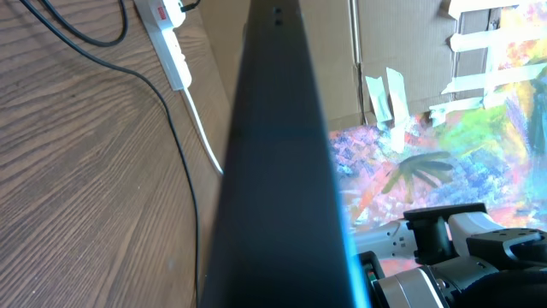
Report the depth value at the surface at 506,130. Roughly 104.7 centimeters
Please estimate how far the surface at 416,198 lies from the surface at 506,130. Roughly 41.6 centimeters
Please determine how far apart the surface at 459,20 and the surface at 360,180 are. Roughly 63.6 centimeters
Depth-wise, which is further back, the surface at 416,198 or the surface at 385,48? The surface at 416,198
is the surface at 459,20 further away than 50 centimeters from cam Yes
Is the surface at 105,272 or the surface at 360,180 the nearer one? The surface at 105,272
I'd like the distance from the camera to the surface at 469,51. Roughly 89.0 centimeters
